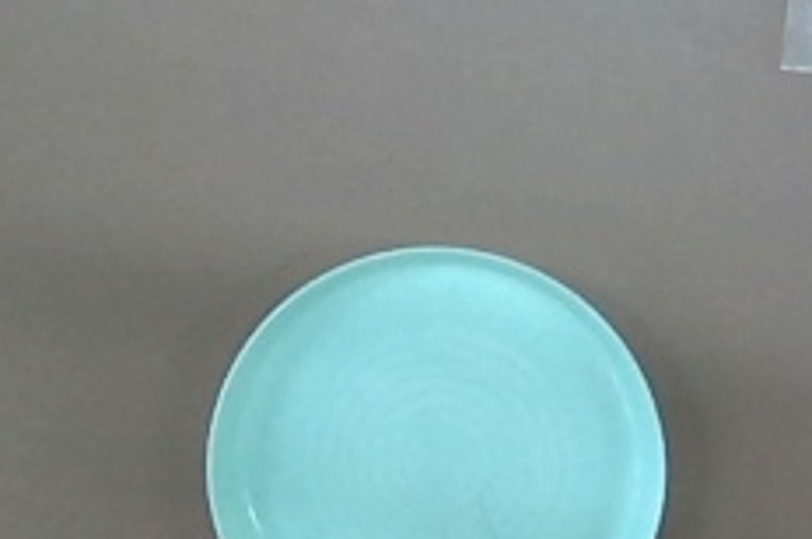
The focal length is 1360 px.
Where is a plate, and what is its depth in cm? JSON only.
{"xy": [439, 460], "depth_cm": 56.0}
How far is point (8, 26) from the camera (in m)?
0.544
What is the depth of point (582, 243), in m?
0.552
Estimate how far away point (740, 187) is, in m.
0.549
